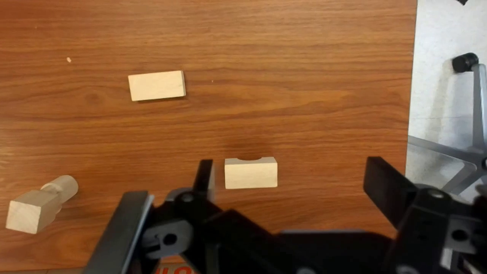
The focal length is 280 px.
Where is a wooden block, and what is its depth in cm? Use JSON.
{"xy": [249, 174], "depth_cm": 32.2}
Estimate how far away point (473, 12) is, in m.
1.03
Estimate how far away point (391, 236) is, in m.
0.38
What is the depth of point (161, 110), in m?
0.34
